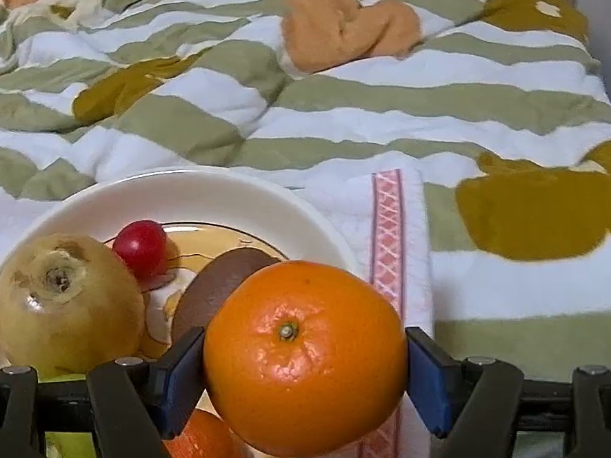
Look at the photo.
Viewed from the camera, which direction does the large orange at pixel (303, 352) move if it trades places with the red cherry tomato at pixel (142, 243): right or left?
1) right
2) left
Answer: 2
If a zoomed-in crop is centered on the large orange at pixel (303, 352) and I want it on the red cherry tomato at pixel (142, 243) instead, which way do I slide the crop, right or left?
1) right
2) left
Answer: 2
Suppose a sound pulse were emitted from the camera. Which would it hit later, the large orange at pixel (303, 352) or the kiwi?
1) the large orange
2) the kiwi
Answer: 2
